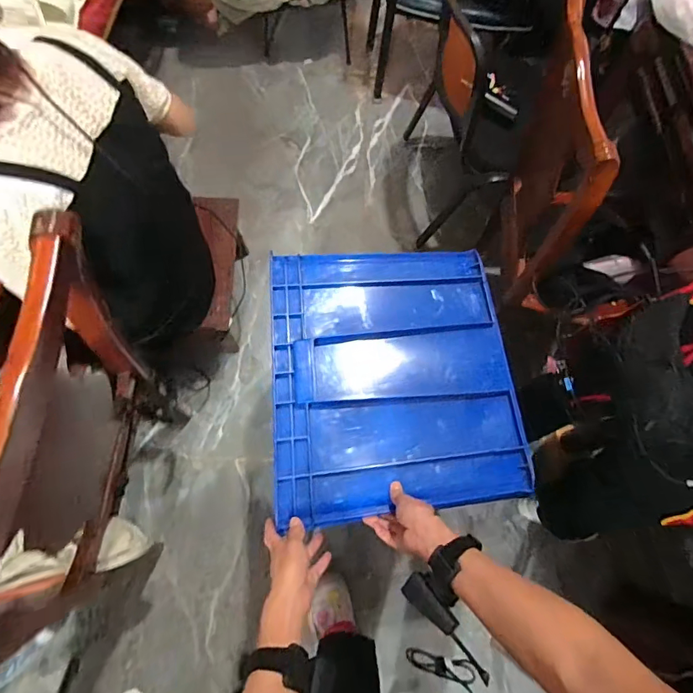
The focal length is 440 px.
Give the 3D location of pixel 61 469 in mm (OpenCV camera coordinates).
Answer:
(-352, 149, 619)

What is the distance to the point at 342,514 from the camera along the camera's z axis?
688mm

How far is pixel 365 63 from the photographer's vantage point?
2.133m

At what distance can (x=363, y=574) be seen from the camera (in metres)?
1.310

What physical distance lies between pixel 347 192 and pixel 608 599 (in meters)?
1.613

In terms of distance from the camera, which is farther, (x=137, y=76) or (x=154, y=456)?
(x=154, y=456)

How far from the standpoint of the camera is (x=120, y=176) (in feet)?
2.526

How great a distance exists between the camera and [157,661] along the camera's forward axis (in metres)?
1.207

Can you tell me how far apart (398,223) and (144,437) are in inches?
43.25

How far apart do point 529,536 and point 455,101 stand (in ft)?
4.433

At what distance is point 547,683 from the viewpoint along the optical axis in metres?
0.398

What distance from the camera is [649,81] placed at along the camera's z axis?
3.107 feet

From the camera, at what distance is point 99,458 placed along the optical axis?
0.781 metres

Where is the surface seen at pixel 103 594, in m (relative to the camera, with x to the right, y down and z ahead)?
(-0.578, 0.592, 1.221)

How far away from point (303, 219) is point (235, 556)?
3.632 ft

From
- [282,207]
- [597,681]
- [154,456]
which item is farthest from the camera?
[282,207]

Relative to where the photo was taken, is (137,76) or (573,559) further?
(573,559)

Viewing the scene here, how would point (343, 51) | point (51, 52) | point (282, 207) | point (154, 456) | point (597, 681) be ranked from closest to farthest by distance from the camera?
point (597, 681) → point (51, 52) → point (154, 456) → point (282, 207) → point (343, 51)

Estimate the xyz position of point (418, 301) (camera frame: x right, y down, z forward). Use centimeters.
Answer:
(14.1, -8.9, 82.0)

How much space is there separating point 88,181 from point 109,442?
1.415 ft

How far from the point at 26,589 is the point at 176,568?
19.19 inches

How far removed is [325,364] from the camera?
0.758 m

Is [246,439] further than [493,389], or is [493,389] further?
[246,439]
